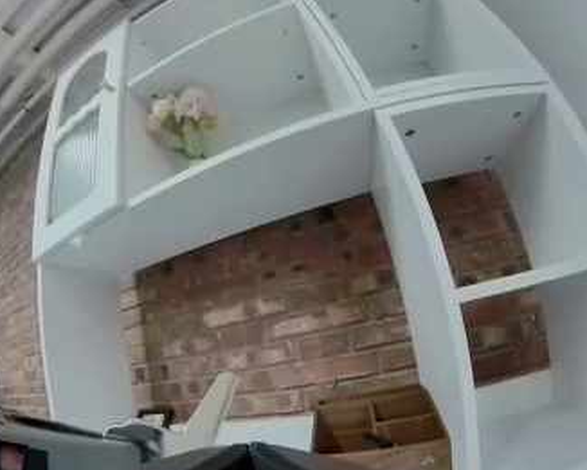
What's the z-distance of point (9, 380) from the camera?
About 795 mm.
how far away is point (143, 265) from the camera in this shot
About 651 mm.
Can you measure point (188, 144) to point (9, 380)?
About 1503 mm.
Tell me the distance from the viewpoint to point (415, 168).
About 496 mm.
